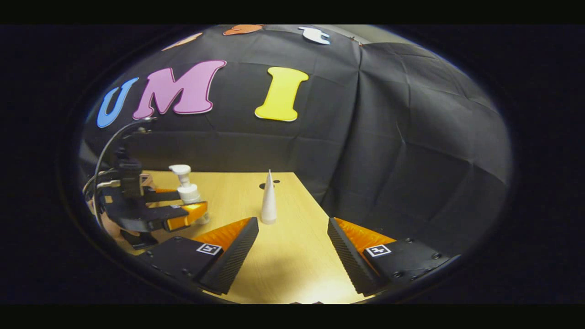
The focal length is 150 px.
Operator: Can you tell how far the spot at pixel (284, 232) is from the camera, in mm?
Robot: Roughly 326 millimeters from the viewpoint.
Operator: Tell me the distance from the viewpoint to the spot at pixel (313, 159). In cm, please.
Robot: 70.1 centimeters from the camera.
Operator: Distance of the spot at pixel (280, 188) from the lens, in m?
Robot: About 0.538 meters from the camera.
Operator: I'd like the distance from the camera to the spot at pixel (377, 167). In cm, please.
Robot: It's roughly 62.2 centimeters from the lens.
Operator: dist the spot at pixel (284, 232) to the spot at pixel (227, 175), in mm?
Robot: 381 millimeters
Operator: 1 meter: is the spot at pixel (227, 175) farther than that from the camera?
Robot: No.
